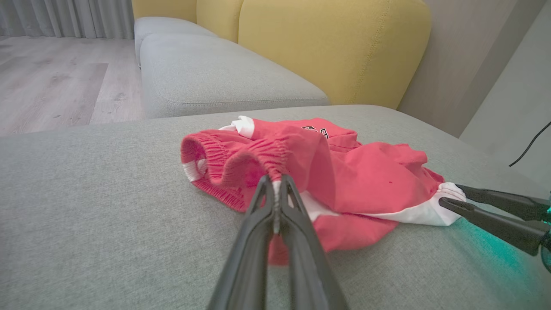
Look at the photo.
Along the camera's viewing axis, the spot at pixel (77, 213) is 167 mm out.
Seen from the camera, the spot at pixel (479, 296) lies at a depth of 178 mm.
Relative to the camera, the spot at pixel (436, 262) sits at a depth of 192 mm.
